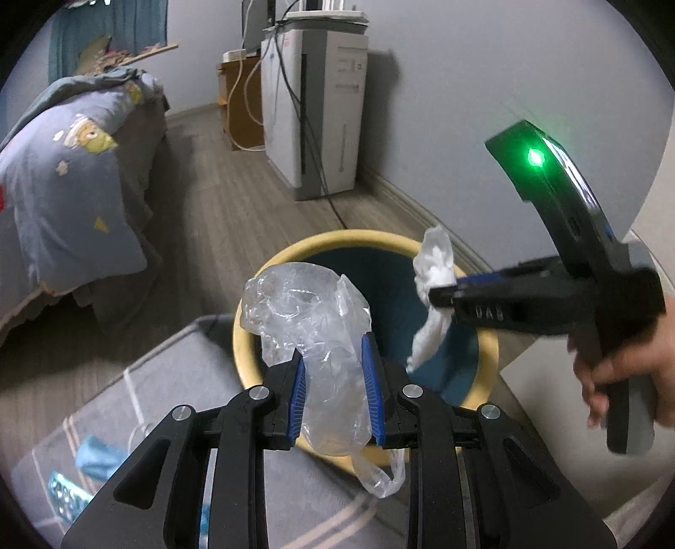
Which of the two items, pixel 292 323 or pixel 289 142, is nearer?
pixel 292 323

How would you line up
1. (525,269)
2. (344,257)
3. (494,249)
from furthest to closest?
(494,249) > (344,257) > (525,269)

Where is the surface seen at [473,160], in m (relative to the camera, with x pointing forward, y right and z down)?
(0.508, 0.318, -0.279)

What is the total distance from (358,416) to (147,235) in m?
0.899

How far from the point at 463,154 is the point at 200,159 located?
4.009 ft

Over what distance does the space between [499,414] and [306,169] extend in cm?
82.2

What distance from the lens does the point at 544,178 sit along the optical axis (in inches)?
3.23

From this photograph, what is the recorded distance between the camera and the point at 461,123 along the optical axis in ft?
1.595

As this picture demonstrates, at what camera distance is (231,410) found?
0.066 metres

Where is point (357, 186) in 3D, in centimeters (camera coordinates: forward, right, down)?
(93.9, 7.3, -35.2)

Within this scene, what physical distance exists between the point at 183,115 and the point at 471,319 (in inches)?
125.59

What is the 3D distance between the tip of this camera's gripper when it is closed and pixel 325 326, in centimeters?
1.3

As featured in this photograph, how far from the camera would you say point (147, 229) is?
71.7 cm

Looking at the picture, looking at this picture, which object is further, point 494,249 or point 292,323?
point 494,249

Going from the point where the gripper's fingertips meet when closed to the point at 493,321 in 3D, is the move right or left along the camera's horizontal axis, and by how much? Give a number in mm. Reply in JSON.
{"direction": "right", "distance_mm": 79}

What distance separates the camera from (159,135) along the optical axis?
1.108 meters

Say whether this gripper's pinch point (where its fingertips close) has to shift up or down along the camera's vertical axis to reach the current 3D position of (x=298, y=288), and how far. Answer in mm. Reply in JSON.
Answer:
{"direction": "up", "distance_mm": 30}

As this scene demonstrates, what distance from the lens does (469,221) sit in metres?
0.592

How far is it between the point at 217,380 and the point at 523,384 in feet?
1.753

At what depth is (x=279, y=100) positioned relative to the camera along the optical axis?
0.667 meters

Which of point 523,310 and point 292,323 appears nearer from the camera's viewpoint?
point 523,310

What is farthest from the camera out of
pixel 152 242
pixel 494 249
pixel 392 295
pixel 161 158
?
pixel 161 158

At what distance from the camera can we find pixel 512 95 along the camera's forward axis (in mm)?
336

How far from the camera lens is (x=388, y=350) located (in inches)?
17.54

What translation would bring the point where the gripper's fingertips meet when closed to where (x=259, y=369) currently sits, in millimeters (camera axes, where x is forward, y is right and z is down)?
(69, -65, 40)

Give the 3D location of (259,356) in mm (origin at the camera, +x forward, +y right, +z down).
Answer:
(215, -69, 68)

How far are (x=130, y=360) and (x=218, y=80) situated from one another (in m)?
1.490
